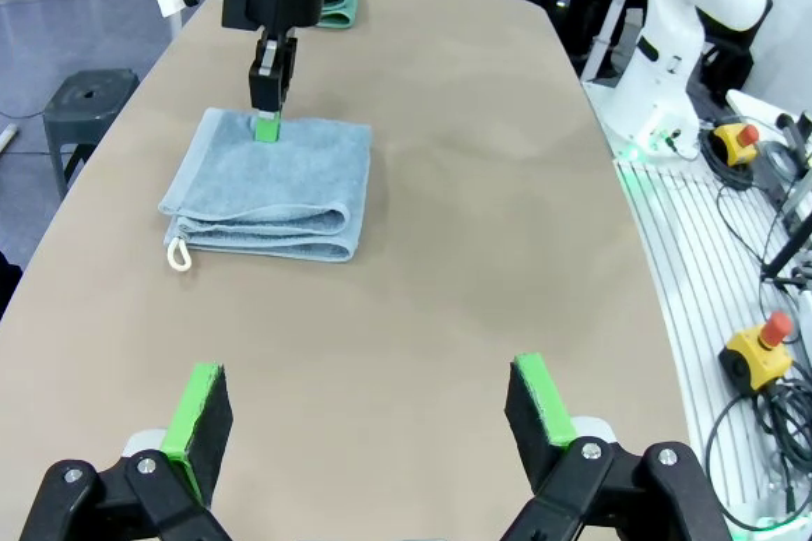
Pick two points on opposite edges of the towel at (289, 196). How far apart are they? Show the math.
Real size ≈ 18.3 cm
Opposite edges: (171, 185), (363, 204)
Size in the image = sqrt((363 - 171)^2 + (204 - 185)^2) = 193 px
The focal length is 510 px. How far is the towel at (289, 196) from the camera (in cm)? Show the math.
Depth = focal length * real size / size in the image = 510 * 18.3 / 193 = 48.4 cm
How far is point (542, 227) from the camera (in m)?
0.49
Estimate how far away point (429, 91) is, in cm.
62.4
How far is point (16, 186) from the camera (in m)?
1.62
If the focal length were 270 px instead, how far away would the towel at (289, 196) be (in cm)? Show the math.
Depth = focal length * real size / size in the image = 270 * 18.3 / 193 = 25.6 cm
